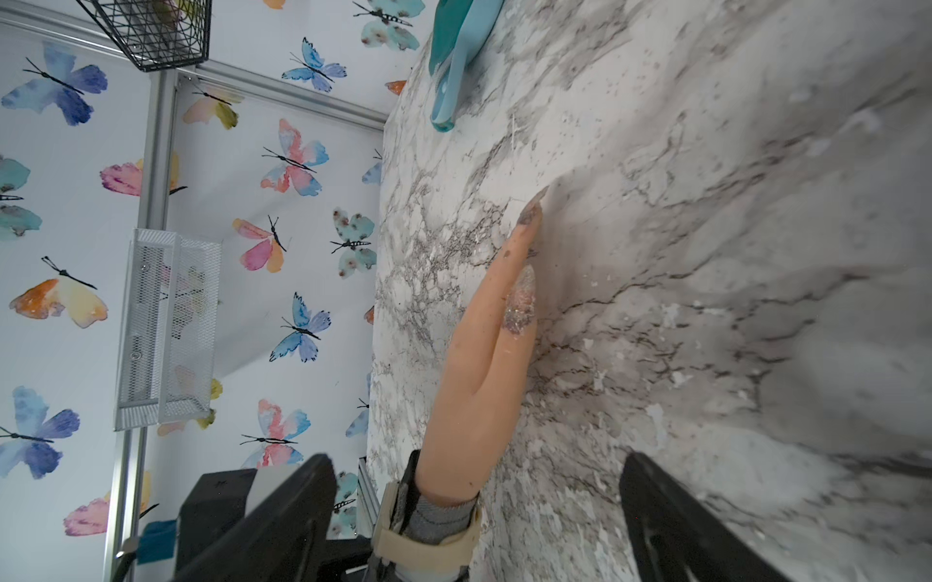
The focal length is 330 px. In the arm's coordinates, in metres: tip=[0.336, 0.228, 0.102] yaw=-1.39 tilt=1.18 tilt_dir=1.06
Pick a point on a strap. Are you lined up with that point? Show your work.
Strap: pixel (444, 556)
Going straight down, the gripper lands at: (670, 435)
Gap right in the image ≈ -0.083 m
Gap up in the image ≈ -0.066 m
Image right, in the arm's axes = (cos(yaw), sin(yaw)) = (cos(-1.39), sin(-1.39)) = (0.180, -0.984)
Image up, in the arm's axes = (-sin(yaw), cos(yaw)) = (0.984, 0.180)
Move = gap right × image right + gap up × image up = -0.083 × (0.180, -0.984) + (-0.066) × (0.984, 0.180) = (-0.080, 0.070) m
Goal = tip + move = (0.336, 0.228) + (-0.080, 0.070) = (0.256, 0.298) m
Length of the move = √((-0.080)² + 0.070²) = 0.106 m
Lined up (within 0.02 m)? 0.106 ≥ 0.02, so no
